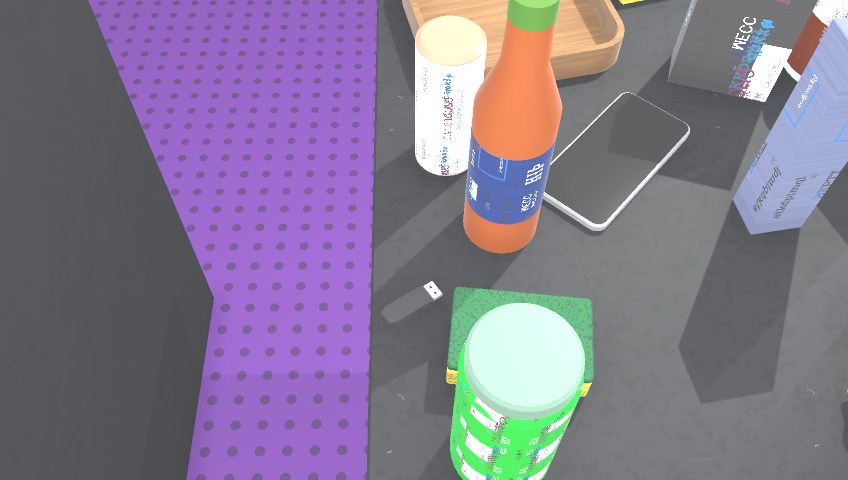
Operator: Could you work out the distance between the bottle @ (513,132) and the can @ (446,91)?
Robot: 3.7 inches
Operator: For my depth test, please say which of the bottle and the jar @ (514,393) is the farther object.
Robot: the bottle
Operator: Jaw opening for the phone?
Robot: 2.9 inches
